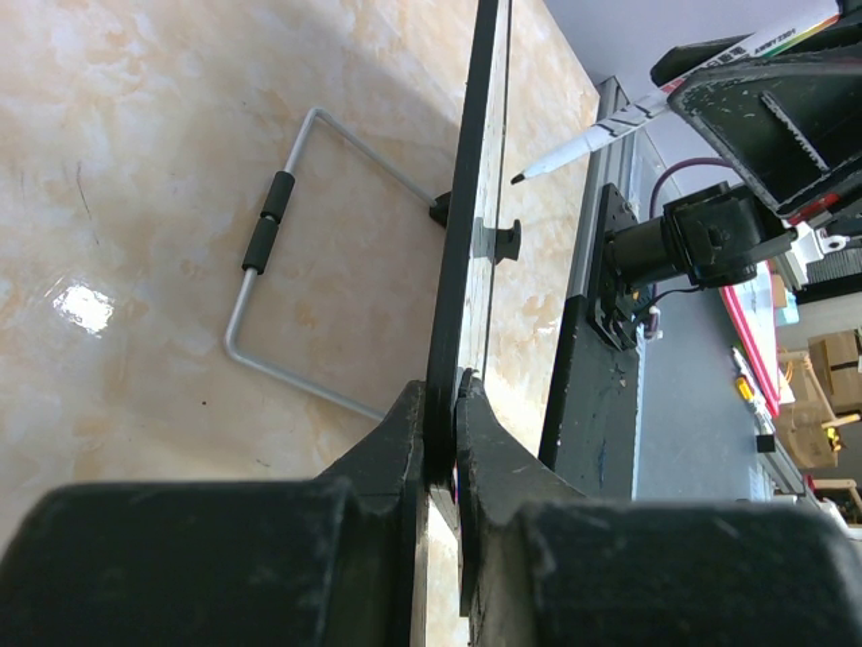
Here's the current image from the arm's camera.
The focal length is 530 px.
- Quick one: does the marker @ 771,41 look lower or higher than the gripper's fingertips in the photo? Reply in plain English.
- In the photo, the marker @ 771,41 appears higher than the gripper's fingertips.
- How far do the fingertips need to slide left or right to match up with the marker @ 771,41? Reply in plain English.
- Around 11.9 centimeters right.
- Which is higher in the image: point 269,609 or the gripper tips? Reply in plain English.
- The gripper tips are higher in the image.
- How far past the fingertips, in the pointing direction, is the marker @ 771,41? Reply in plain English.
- I'd say 12.0 centimeters.
